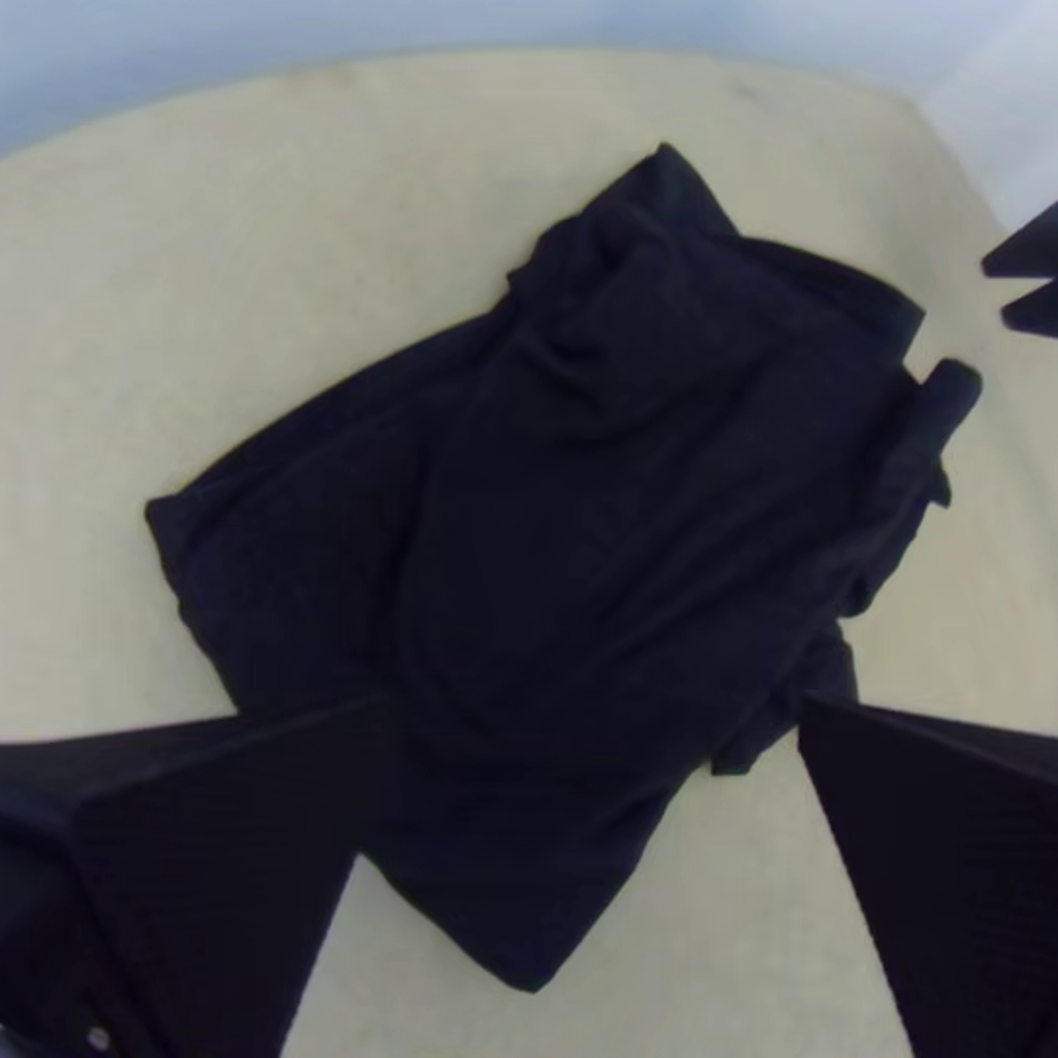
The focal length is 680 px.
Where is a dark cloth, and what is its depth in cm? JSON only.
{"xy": [557, 533], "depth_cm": 24.2}
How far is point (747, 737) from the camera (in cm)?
26.4
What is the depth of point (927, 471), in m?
0.28
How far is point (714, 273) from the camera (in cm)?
29.3
